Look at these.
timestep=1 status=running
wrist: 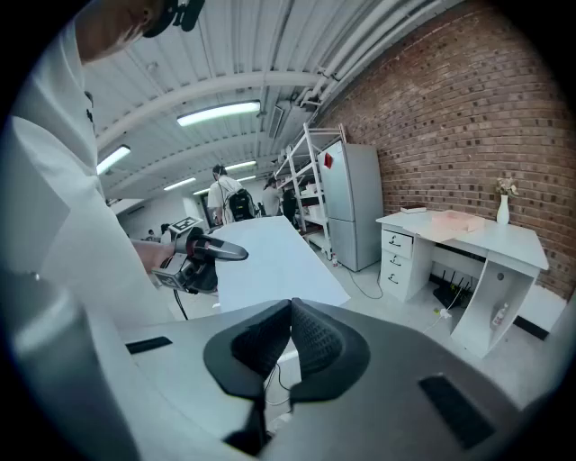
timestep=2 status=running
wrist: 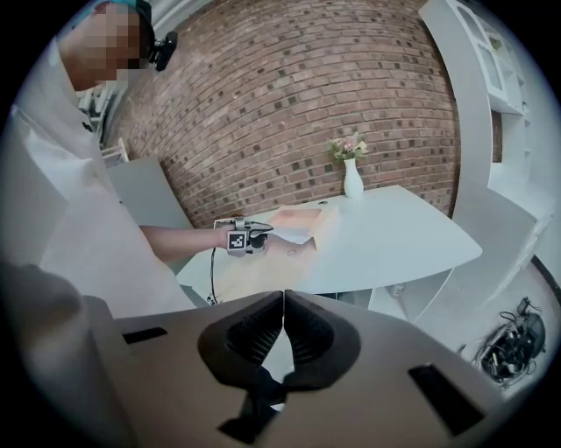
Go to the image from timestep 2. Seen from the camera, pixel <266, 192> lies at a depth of 0.96 m.
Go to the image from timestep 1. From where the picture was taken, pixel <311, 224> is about 3.23 m away.
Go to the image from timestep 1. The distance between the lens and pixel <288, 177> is 3.98 m.
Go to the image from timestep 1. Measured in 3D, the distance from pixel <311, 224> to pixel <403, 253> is 2.29 m.
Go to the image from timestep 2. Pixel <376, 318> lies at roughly 0.05 m from the camera.
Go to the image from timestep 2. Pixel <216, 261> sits 0.67 m from the camera.
